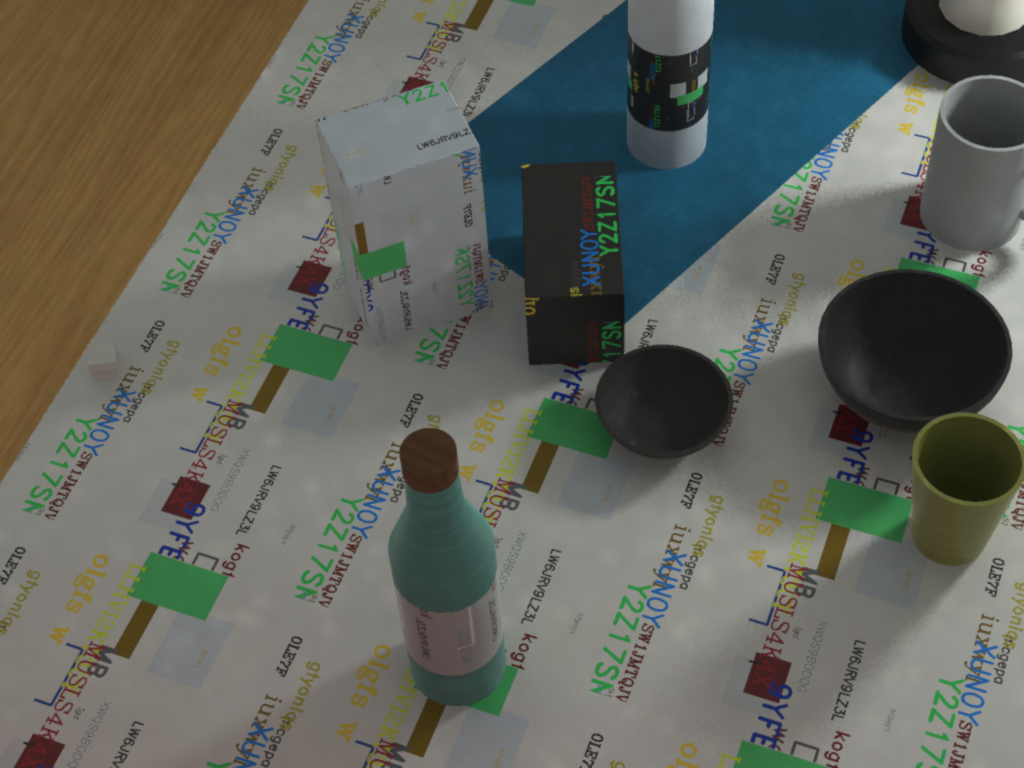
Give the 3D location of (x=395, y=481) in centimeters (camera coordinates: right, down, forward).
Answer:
(-7.7, 6.5, 122.5)

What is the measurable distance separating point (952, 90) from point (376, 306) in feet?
1.390

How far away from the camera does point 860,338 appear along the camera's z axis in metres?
1.263

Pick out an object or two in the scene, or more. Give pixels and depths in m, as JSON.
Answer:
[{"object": "bowl", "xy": [913, 348], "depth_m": 1.266}, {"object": "cup", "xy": [963, 473], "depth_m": 1.169}]

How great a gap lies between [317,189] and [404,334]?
0.525 ft

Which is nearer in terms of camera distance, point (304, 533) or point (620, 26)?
point (304, 533)

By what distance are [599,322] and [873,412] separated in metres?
0.191

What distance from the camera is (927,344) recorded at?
49.79 inches

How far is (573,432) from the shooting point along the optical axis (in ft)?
4.077

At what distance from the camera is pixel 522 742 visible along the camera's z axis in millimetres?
1110

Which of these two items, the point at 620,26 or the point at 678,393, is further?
the point at 620,26

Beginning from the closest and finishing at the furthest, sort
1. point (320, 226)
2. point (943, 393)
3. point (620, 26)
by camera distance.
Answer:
point (943, 393)
point (320, 226)
point (620, 26)

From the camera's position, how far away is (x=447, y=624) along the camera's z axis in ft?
3.425

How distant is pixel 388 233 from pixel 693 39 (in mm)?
261

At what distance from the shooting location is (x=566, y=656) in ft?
3.749

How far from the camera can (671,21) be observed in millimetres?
1266

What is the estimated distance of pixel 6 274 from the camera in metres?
2.397

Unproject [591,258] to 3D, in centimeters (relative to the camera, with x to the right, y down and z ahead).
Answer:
(5.3, -8.4, 123.5)
